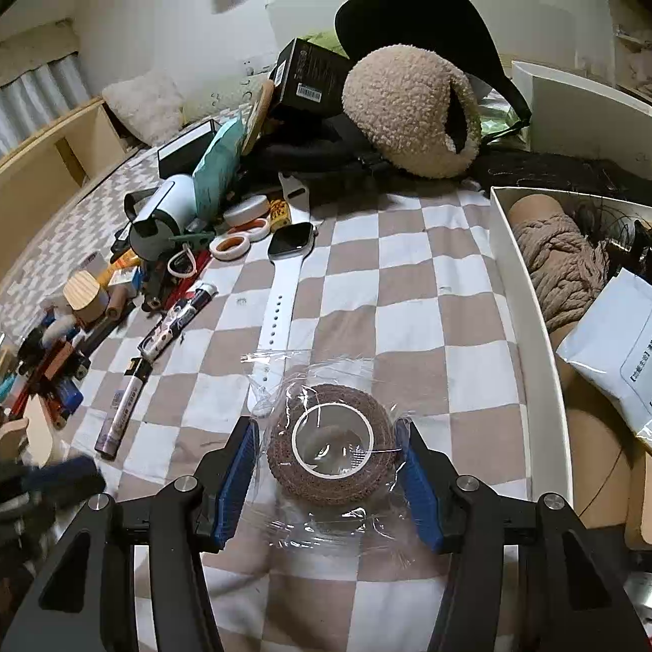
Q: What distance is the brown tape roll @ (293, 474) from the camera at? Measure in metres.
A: Looks like 0.102 m.
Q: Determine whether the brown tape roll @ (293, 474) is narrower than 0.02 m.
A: No
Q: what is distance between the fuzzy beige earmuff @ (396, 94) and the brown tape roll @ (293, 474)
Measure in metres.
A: Best guess: 0.290 m.
